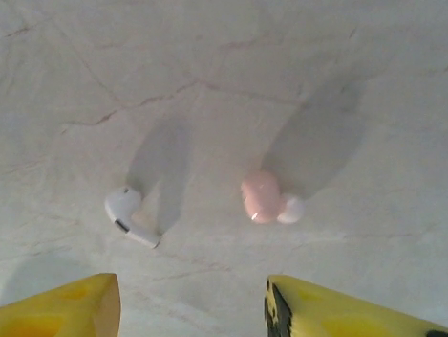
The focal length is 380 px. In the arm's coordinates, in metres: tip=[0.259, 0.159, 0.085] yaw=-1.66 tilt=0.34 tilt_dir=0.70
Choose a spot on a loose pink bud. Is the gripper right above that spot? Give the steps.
Loose pink bud: pixel (266, 199)
Where the gripper would land: (232, 195)
Offset right in the image ≈ 0.015 m
Offset up in the image ≈ 0.001 m
Image right, in the arm's axes = (cos(yaw), sin(yaw)) = (cos(-1.66), sin(-1.66)) = (-0.089, -0.996)
Image up, in the arm's axes = (-sin(yaw), cos(yaw)) = (0.996, -0.089)
Move = offset right × image right + offset up × image up = 0.015 × (-0.089, -0.996) + 0.001 × (0.996, -0.089) = (0.000, -0.015) m
Goal = tip + move = (0.259, 0.159) + (0.000, -0.015) = (0.259, 0.144) m
Distance to move = √(0.000² + (-0.015)²) = 0.015 m
Lined up (within 0.02 m)? 0.015 < 0.02, so yes
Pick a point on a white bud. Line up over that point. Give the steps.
White bud: pixel (122, 205)
Where the gripper would land: (232, 195)
Offset right in the image ≈ -0.047 m
Offset up in the image ≈ -0.005 m
Image right, in the arm's axes = (cos(yaw), sin(yaw)) = (cos(-1.66), sin(-1.66)) = (-0.089, -0.996)
Image up, in the arm's axes = (-sin(yaw), cos(yaw)) = (0.996, -0.089)
Move = offset right × image right + offset up × image up = -0.047 × (-0.089, -0.996) + (-0.005) × (0.996, -0.089) = (-0.001, 0.047) m
Goal = tip + move = (0.259, 0.159) + (-0.001, 0.047) = (0.258, 0.206) m
Distance to move = √((-0.001)² + 0.047²) = 0.047 m
Lined up already (within 0.02 m)? 0.047 ≥ 0.02, so no
